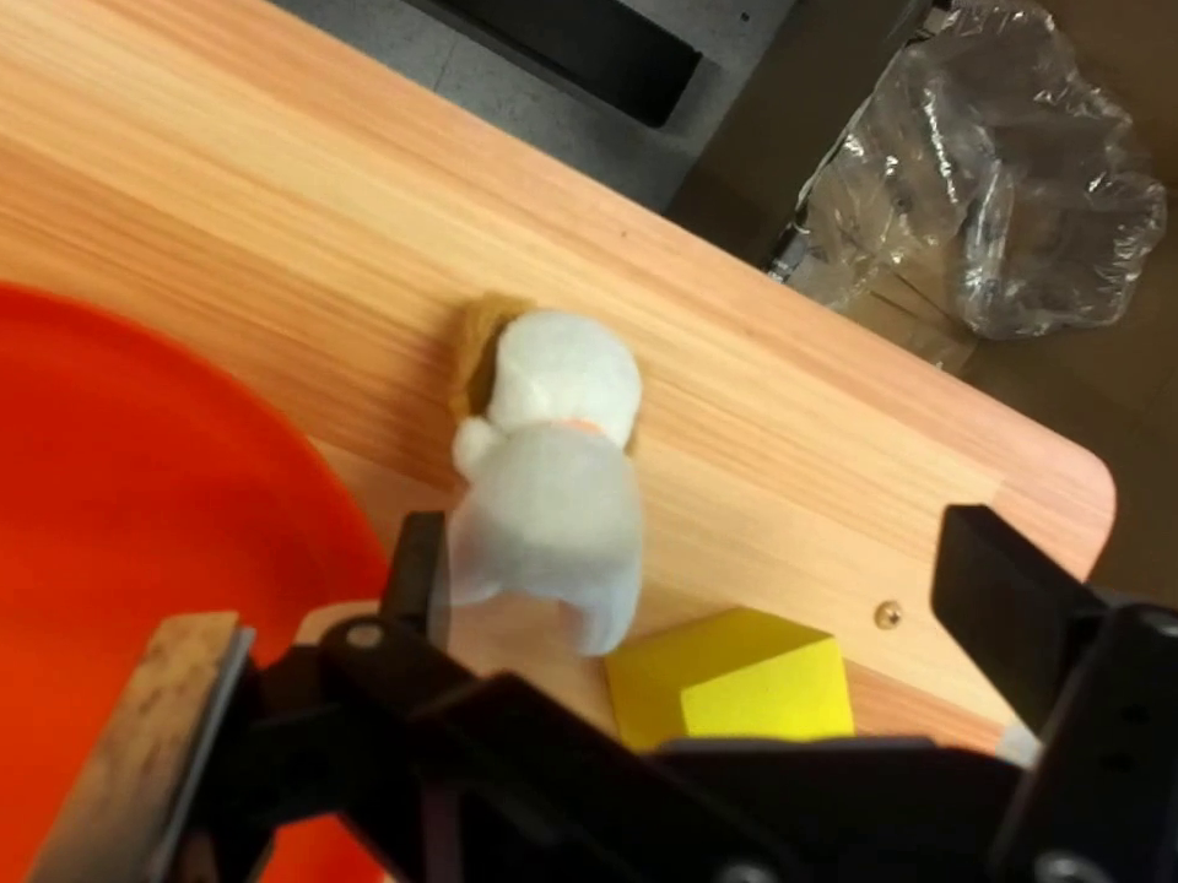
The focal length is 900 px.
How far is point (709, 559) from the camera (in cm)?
22.3
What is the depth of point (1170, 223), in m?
0.751
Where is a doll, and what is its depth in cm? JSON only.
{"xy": [556, 492], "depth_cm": 16.2}
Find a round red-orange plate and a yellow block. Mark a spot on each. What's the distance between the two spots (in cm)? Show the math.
Round red-orange plate: pixel (5, 467), depth ~ 18.0 cm
Yellow block: pixel (739, 688), depth ~ 19.9 cm
Gap across the image ~ 15.9 cm
Depth gap = 19.9 - 18.0 = 1.9 cm
Total distance = sqrt(gap across the image**2 + depth gap**2) = sqrt(15.9**2 + 1.9**2) = 16.0 cm
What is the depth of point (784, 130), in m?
0.569
